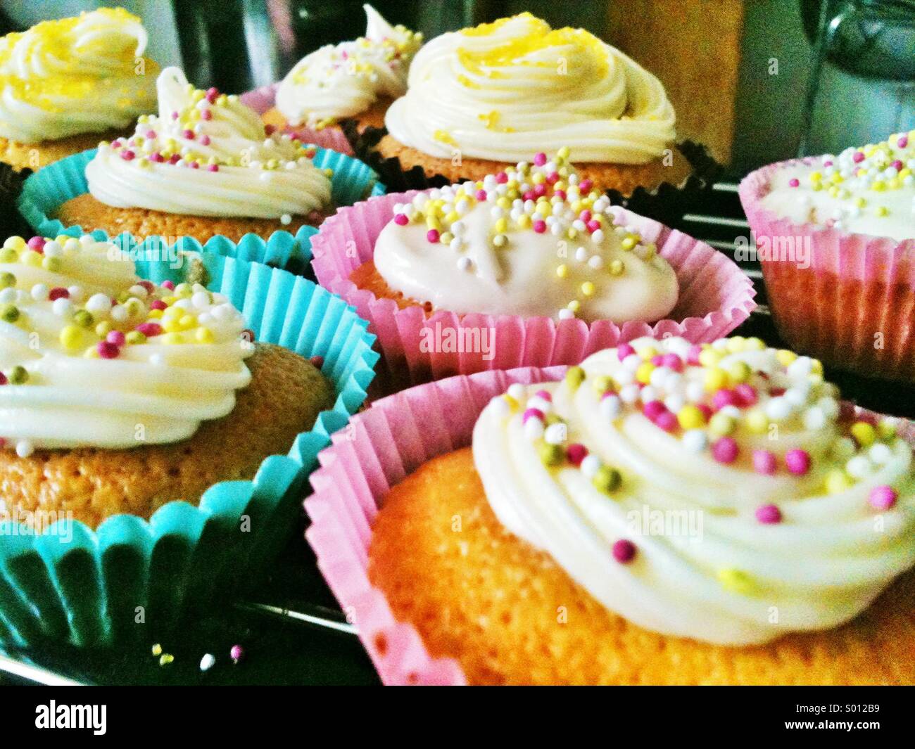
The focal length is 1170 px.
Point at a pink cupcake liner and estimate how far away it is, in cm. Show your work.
Location: (521, 334)
Edge pixels: (319, 283), (751, 308)
Span in the image = √((751 − 319)² + (308 − 283)²) = 433 px
Real span ≈ 6.7 cm
Depth = focal length × real span / span in the image = 1170 × 6.7 / 433 = 18.1 cm
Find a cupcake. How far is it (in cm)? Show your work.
Location: (521, 271)
Edge pixels: (312, 264), (747, 279)
Span in the image = √((747 − 312)² + (279 − 264)²) = 435 px
Real span ≈ 6.7 cm
Depth = focal length × real span / span in the image = 1170 × 6.7 / 435 = 18.0 cm
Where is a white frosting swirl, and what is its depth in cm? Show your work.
Location: (525, 250)
Edge pixels: (383, 233), (673, 271)
Span in the image = √((673 − 383)² + (271 − 233)²) = 292 px
Real span ≈ 4.5 cm
Depth = focal length × real span / span in the image = 1170 × 4.5 / 292 = 18.0 cm
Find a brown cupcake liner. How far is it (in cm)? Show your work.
Location: (640, 200)
Edge pixels: (357, 157), (719, 178)
Span in the image = √((719 − 357)² + (178 − 157)²) = 363 px
Real span ≈ 7.2 cm
Depth = focal length × real span / span in the image = 1170 × 7.2 / 363 = 23.2 cm
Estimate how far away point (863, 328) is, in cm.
19.8
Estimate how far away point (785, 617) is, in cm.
13.0
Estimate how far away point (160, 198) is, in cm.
20.4
